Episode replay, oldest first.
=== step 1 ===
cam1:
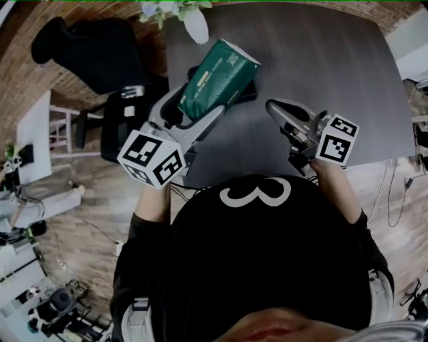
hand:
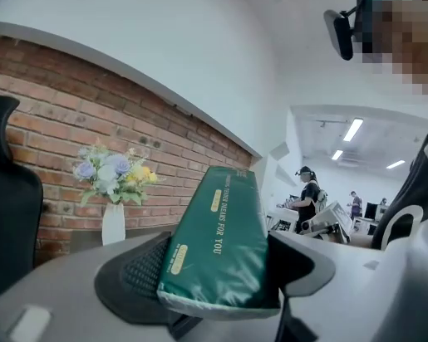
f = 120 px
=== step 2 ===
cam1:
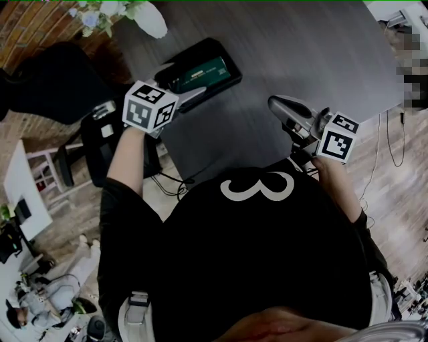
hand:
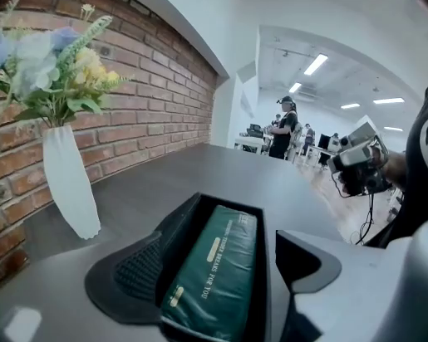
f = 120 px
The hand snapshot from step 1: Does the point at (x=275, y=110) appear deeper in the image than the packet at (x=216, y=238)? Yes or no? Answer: yes
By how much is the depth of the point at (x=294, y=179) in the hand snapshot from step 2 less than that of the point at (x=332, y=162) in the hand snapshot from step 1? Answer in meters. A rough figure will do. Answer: 3.28
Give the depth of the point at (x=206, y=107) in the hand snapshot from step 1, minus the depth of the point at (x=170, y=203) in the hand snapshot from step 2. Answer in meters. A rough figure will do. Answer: 0.29
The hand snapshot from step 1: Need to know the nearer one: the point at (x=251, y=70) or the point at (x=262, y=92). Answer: point at (x=251, y=70)
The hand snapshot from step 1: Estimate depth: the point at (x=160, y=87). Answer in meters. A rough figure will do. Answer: 0.44
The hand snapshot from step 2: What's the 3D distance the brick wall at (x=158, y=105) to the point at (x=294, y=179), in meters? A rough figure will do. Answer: 0.77
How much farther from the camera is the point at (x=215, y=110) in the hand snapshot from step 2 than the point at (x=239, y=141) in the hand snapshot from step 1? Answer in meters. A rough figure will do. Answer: 0.21
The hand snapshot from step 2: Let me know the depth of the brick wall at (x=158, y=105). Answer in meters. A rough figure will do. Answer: 0.54
